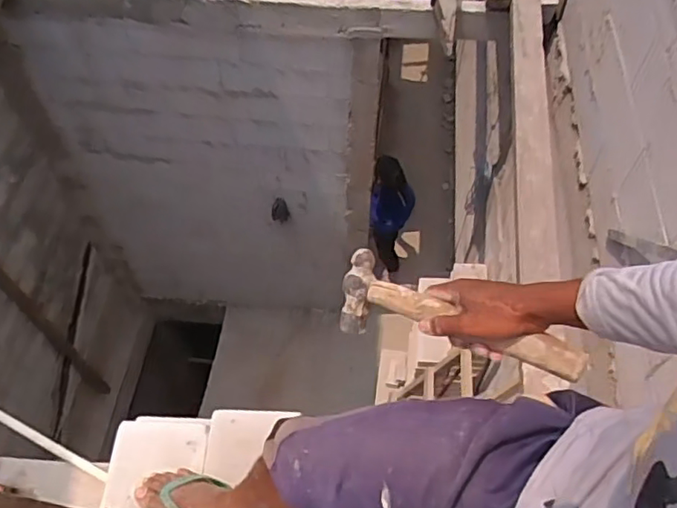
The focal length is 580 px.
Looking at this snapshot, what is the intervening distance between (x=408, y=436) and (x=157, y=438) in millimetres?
760

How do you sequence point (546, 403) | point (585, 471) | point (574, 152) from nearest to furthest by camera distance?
point (585, 471), point (546, 403), point (574, 152)

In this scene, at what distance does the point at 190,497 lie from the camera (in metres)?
1.053

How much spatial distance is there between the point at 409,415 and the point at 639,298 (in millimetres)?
277

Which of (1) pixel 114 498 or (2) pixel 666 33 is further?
(2) pixel 666 33

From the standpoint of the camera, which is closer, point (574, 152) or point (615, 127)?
point (615, 127)

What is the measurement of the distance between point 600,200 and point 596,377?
1216 millimetres

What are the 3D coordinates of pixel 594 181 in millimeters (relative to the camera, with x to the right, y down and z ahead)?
(902, -253, 2080)

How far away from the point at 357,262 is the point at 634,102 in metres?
1.391

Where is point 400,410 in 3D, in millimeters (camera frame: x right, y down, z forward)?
(72, 182, 675)

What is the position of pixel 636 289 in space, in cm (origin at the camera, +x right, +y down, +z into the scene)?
(26.5, 3.2, 52.2)

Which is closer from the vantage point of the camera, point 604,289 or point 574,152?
point 604,289

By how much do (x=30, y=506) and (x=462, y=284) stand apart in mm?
507

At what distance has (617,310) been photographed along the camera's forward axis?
0.535 meters

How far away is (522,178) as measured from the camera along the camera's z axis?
195.4cm

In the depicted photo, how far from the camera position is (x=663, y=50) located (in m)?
1.600

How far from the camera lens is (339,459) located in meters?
0.671

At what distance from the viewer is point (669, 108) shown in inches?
61.99

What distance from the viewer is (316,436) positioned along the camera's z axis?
0.703 meters

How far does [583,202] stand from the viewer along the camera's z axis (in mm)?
2129

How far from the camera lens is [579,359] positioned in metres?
0.595

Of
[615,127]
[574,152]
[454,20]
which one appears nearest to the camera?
[615,127]

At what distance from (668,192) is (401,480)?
3.843 ft
